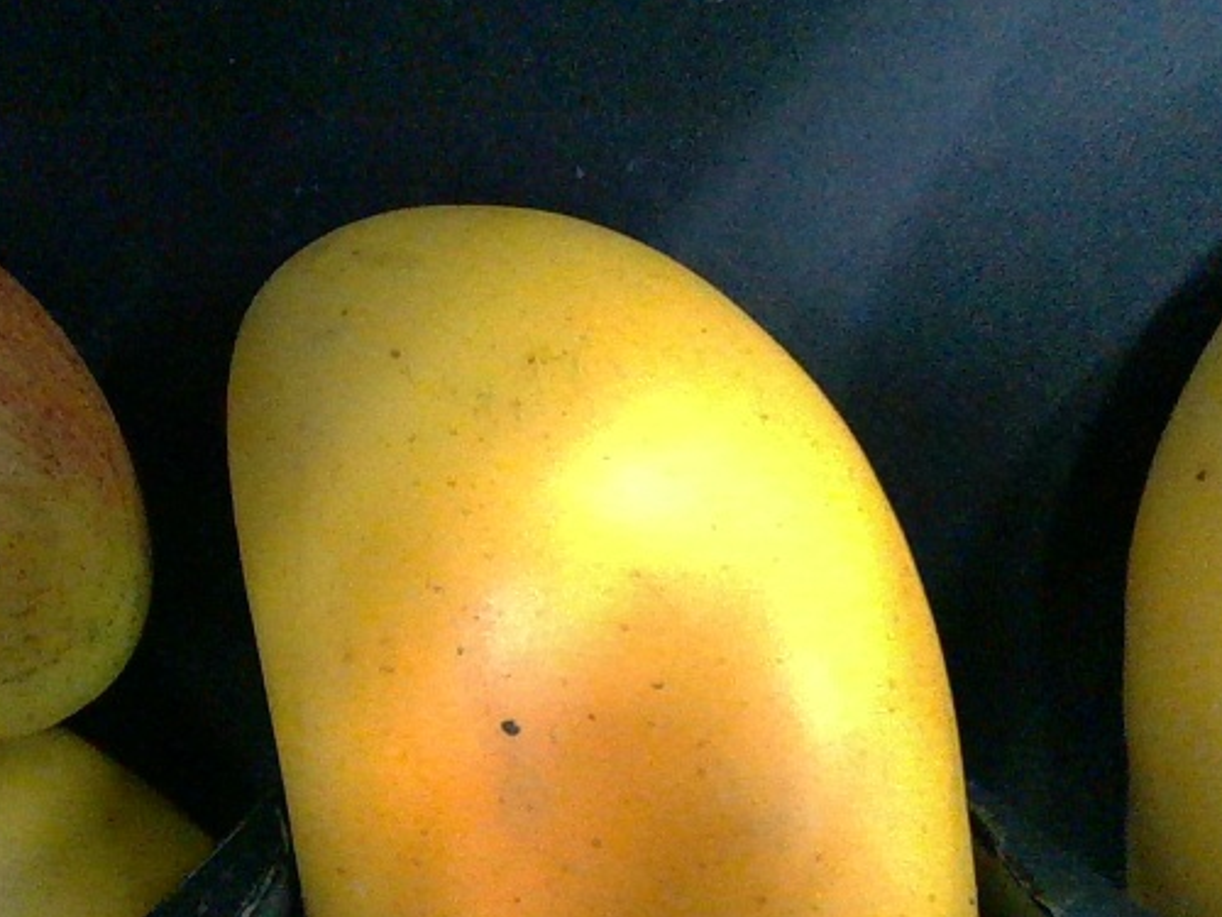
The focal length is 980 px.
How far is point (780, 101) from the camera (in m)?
0.108
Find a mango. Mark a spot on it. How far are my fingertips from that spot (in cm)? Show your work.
Where the fingertips would meet: at (632, 800), depth ≈ 10.0 cm
Mango: at (604, 720), depth ≈ 7.1 cm
Forward = object depth - fingertip depth = 7.1 - 10.0 = -2.9 cm
Right of the fingertips ≈ -0.4 cm
Down from the fingertips ≈ -1.2 cm
Distance = √(forward² + right² + down²) = √((-2.9)² + (-0.4)² + (-1.2)²) = 3.2 cm
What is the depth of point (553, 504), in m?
0.070
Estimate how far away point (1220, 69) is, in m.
0.101
